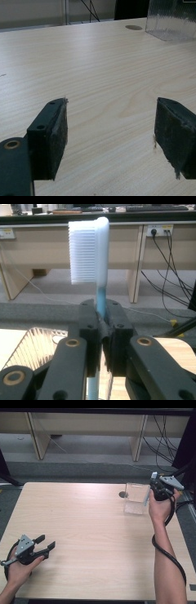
- In this picture, how far from the camera is the toothbrush seen at 95,253?
a. 5 inches
b. 3 inches
- b
- Depth reading at the surface at 184,366?
a. 19 inches
b. 12 inches
- b
- What is the depth value of the surface at 122,247?
a. 56 inches
b. 31 inches
- a
- what's the real distance the surface at 122,247 to the toothbrush seen at 95,253
a. 56 inches
b. 29 inches
c. 108 inches
d. 15 inches
- a
- distance camera the surface at 89,242
a. 7 inches
b. 2 inches
c. 3 inches
d. 1 inch
- c
- please estimate depth for the surface at 153,248
a. 85 inches
b. 132 inches
c. 55 inches
- c
